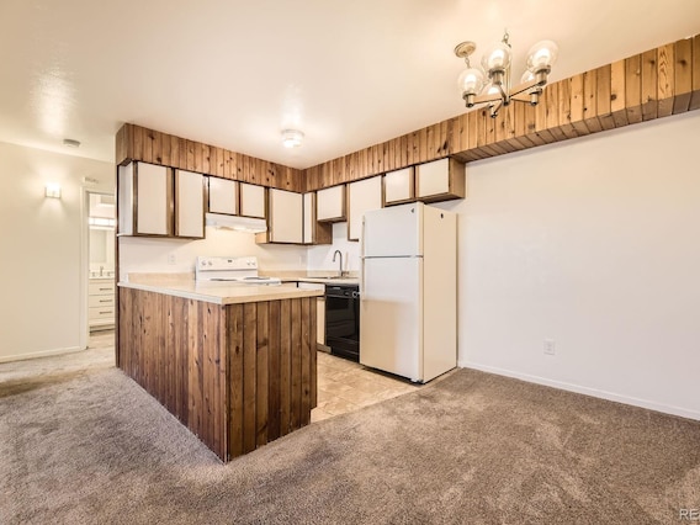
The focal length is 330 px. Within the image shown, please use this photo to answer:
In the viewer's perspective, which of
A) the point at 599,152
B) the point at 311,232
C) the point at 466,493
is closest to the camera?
the point at 466,493

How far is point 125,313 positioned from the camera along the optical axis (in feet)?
11.0

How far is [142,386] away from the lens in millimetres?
2939

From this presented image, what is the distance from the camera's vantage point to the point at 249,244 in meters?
4.55

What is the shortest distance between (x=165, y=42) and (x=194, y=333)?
1758 mm

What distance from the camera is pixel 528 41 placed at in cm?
197

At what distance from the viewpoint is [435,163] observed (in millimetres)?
3220

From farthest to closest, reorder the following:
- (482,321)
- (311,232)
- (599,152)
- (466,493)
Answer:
(311,232) → (482,321) → (599,152) → (466,493)

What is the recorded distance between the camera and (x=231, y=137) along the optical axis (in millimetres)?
3539

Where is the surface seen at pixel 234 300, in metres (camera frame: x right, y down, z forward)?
(-0.59, 0.19, 1.74)

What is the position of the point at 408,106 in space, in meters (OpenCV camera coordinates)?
(0.51, -1.34, 2.84)

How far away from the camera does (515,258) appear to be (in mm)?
2966

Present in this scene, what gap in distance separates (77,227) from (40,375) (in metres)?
1.73

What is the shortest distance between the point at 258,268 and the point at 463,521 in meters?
3.78

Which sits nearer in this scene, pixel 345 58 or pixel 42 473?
pixel 42 473

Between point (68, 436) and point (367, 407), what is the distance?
185 centimetres

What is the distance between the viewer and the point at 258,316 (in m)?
1.90

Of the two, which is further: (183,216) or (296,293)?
(183,216)

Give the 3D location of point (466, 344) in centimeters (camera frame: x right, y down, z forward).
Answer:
(118, 83, 332)

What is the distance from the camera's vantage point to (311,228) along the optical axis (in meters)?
4.58

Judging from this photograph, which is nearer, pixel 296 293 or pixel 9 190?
pixel 296 293

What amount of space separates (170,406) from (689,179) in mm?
3901

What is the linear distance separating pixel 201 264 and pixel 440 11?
339 cm
